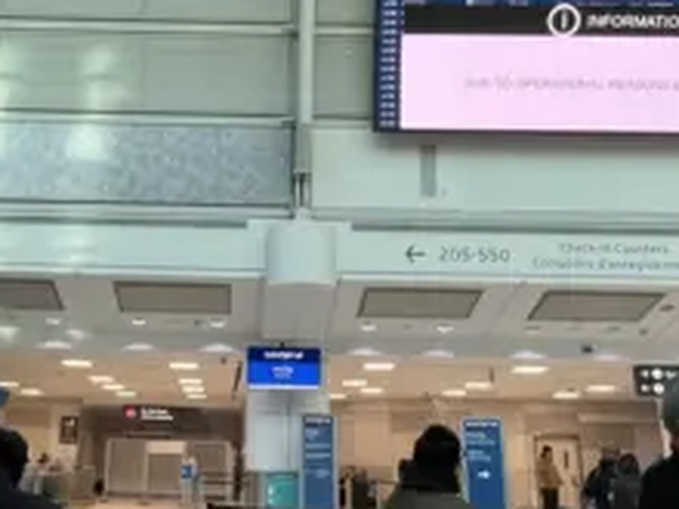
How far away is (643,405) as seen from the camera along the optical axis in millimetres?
20620

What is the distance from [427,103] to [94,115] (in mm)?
4014

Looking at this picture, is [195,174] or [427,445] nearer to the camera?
[427,445]

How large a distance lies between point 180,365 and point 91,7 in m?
7.01

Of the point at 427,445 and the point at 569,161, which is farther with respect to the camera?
the point at 569,161

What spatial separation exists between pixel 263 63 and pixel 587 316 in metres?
5.36

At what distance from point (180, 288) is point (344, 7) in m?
3.98

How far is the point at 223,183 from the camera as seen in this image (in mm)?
9781

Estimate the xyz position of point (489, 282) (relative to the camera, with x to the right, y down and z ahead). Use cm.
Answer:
(166, 37, 956)

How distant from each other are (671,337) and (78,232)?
8457 mm

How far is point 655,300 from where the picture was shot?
34.0 ft

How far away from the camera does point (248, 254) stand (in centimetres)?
931

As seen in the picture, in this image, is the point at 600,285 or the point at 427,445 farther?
the point at 600,285

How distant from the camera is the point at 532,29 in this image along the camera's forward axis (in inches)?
391

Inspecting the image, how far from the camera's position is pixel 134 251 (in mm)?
9138

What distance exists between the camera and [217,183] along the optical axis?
9770mm

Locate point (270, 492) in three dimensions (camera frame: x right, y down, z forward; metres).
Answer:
(-1.04, 3.44, 11.09)

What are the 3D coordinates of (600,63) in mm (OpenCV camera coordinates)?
(2873, -2110, 9942)

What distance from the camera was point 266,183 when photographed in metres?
9.86

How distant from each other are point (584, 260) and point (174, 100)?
526 cm

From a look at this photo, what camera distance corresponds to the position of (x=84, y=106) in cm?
976
